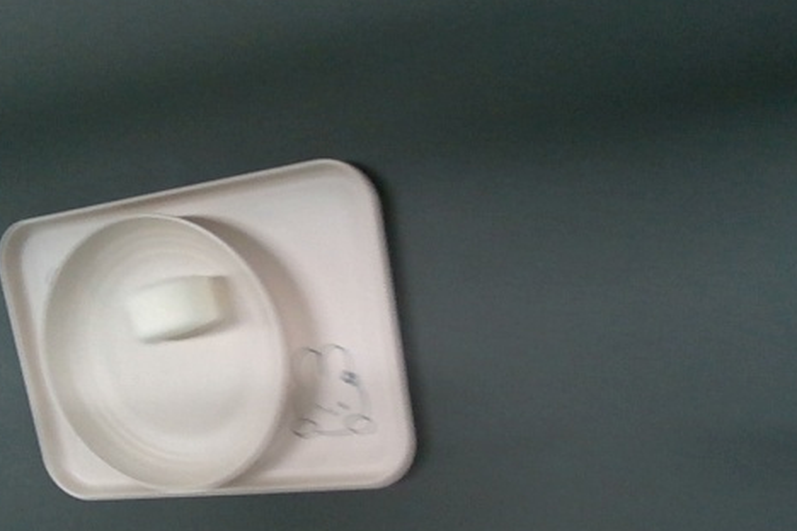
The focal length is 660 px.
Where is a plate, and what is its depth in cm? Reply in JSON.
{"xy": [181, 414], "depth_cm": 48.6}
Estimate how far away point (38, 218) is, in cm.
48.7
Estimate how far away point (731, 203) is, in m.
0.37
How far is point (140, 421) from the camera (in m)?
0.50
